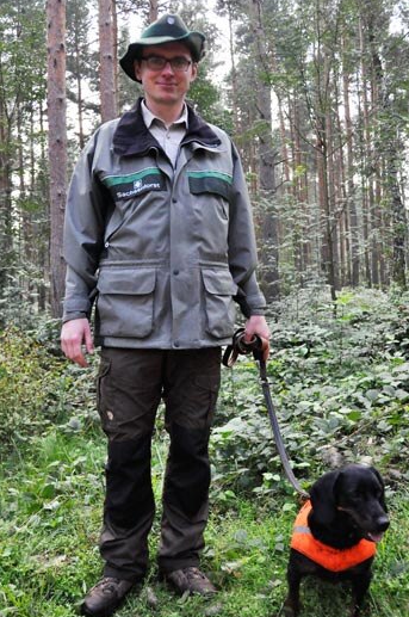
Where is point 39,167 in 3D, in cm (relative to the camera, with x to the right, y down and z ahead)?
(-584, -500, 1981)

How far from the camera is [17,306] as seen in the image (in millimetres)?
9991

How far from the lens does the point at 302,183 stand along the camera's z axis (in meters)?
25.7

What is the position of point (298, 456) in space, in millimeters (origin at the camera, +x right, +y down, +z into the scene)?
(657, 1030, 3879)

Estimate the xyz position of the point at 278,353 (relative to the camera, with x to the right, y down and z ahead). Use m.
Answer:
(0.81, 0.50, 6.11)

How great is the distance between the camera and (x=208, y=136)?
2.75m

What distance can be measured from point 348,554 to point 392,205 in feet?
37.3

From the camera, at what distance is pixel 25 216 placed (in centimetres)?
1568

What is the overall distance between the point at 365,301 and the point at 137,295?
1032 centimetres

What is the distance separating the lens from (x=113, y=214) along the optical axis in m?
2.66

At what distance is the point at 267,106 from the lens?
1320 centimetres

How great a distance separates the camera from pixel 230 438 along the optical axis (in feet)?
13.4

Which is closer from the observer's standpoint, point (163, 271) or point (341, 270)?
point (163, 271)

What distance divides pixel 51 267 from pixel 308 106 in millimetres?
4895

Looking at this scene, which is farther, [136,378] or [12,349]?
[12,349]

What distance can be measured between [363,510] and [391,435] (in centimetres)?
199

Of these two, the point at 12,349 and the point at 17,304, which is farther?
the point at 17,304

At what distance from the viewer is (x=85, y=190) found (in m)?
2.67

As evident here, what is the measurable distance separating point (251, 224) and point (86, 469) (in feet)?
7.89

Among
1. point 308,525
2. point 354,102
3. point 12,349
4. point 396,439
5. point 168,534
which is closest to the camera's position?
point 308,525

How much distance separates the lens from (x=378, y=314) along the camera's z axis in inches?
334

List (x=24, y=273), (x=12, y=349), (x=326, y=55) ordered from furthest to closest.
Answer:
(x=24, y=273) → (x=326, y=55) → (x=12, y=349)

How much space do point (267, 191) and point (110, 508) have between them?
9.86 meters
